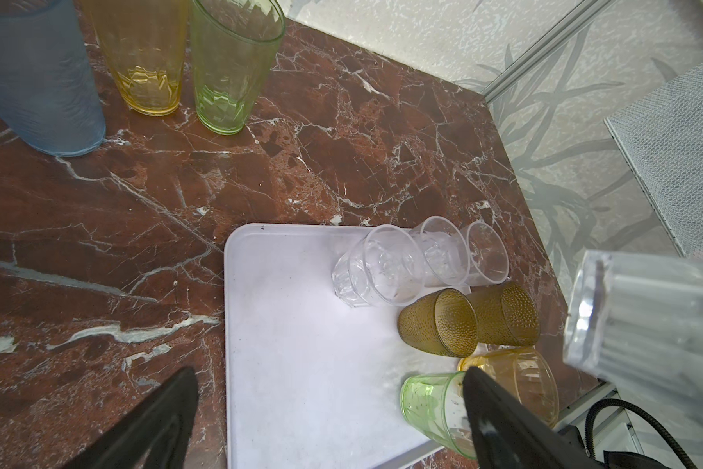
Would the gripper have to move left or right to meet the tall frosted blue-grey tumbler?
left

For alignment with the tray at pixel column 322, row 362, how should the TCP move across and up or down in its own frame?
9 mm left and 172 mm down

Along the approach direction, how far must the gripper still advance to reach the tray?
147 mm

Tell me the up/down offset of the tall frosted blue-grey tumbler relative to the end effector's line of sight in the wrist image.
108 mm up

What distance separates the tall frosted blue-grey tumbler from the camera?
167 mm

